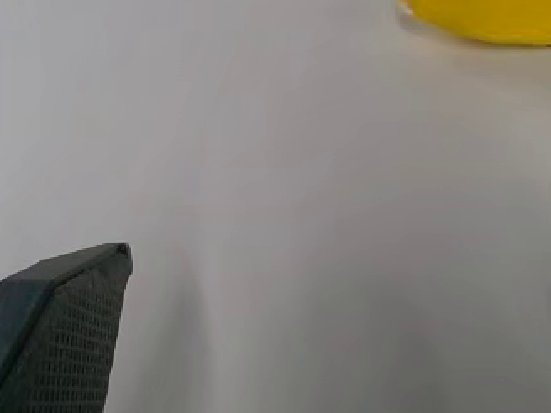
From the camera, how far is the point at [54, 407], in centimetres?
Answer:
7.3cm
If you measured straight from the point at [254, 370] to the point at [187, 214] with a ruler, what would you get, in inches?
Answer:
1.7in
